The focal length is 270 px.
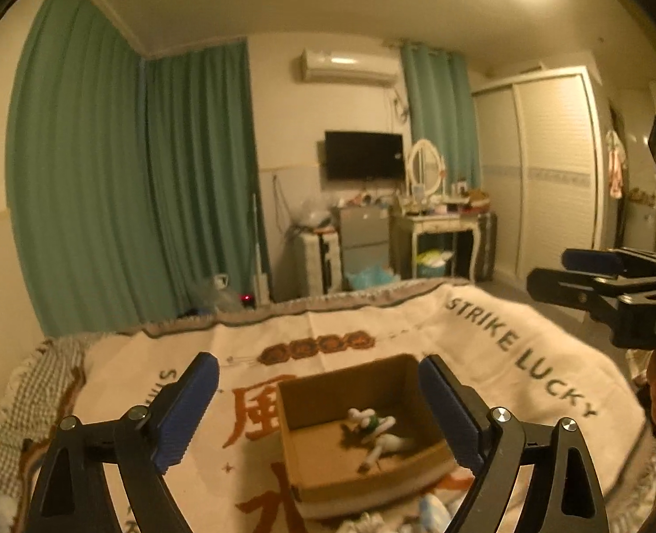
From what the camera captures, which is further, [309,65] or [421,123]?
[421,123]

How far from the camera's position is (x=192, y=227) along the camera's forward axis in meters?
2.029

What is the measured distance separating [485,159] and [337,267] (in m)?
1.999

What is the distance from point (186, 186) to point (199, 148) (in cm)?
33.0

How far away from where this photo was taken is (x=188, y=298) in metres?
2.132

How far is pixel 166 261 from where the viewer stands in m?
1.966

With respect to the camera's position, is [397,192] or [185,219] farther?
[397,192]

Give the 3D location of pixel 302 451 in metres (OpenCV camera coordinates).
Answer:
(-0.036, 0.276, 0.342)

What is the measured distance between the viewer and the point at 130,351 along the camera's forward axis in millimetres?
510

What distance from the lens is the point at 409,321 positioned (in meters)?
0.647

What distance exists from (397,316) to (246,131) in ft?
6.447

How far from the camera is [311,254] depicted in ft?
6.219

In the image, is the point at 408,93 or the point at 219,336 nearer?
the point at 219,336

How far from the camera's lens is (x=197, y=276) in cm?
212.4

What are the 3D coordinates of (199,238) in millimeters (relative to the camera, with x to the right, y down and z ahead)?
(-1054, -246, 2080)

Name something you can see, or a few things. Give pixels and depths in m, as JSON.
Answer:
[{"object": "open brown cardboard box", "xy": [354, 483], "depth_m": 0.205}]

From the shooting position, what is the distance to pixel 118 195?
127.2 cm

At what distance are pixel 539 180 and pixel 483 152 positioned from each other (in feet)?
2.571
